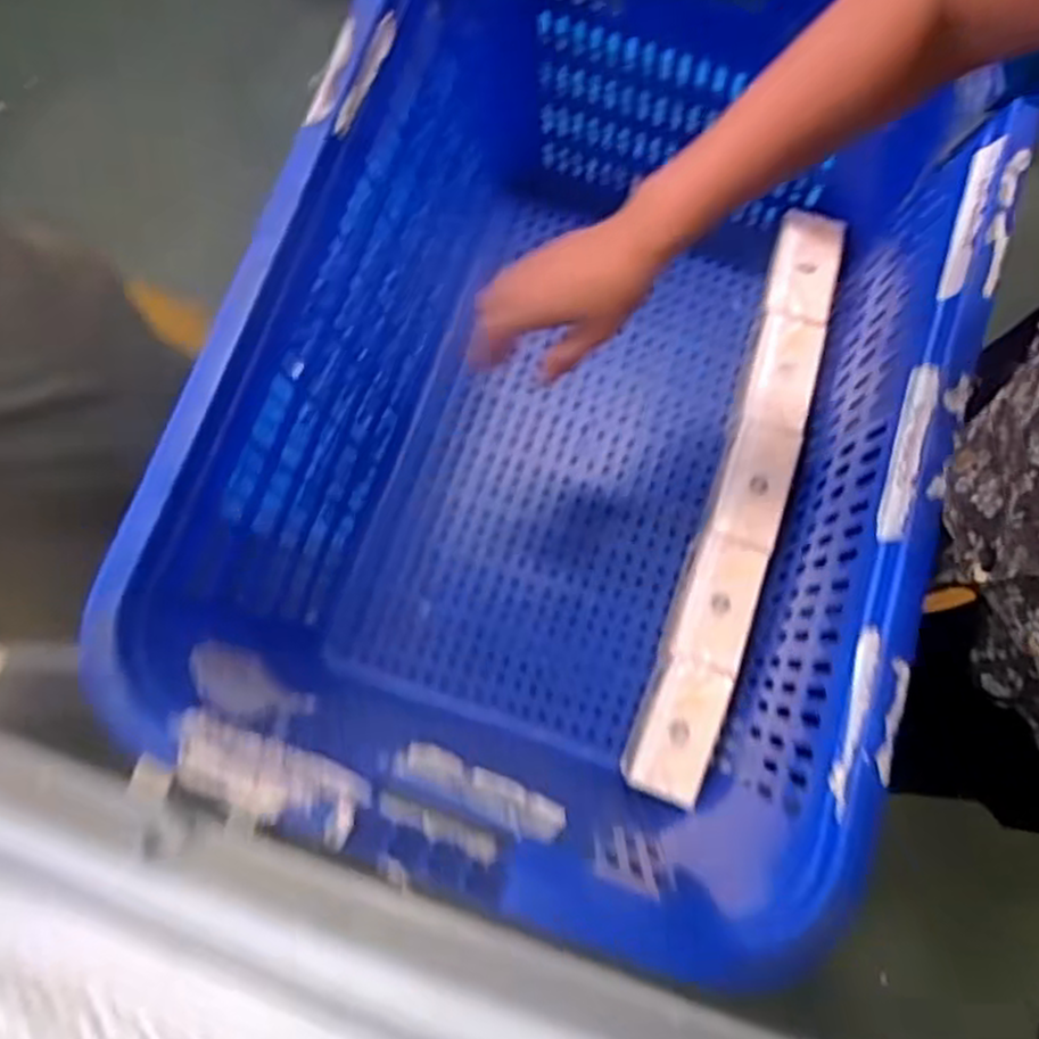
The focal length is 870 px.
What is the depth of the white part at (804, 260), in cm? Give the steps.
Edges: (815, 215), (794, 318)
Physical span ≈ 11.0 cm
Span in the image = √((815 - 794)² + (318 - 215)²) = 105 px
Depth = focal length × physical span / span in the image = 870 × 11.0 / 105 = 91.1 cm
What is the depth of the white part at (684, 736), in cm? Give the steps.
Edges: (705, 665), (653, 800)
Physical span ≈ 13.1 cm
Span in the image = √((705 - 653)² + (800 - 665)²) = 145 px
Depth = focal length × physical span / span in the image = 870 × 13.1 / 145 = 78.6 cm
